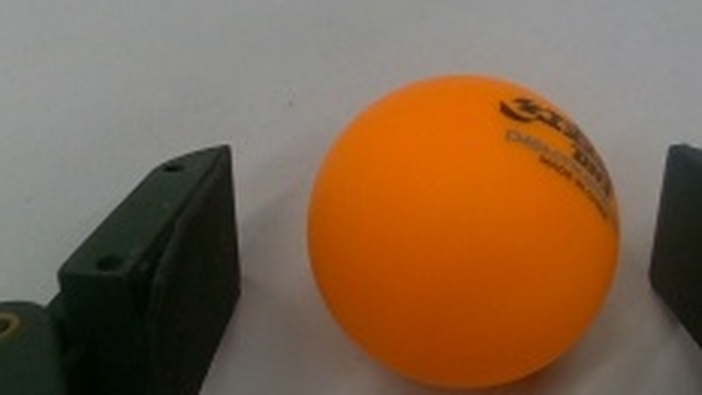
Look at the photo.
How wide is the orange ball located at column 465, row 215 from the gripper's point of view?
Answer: 3.7 centimetres.
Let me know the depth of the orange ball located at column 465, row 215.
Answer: 7.2 centimetres.
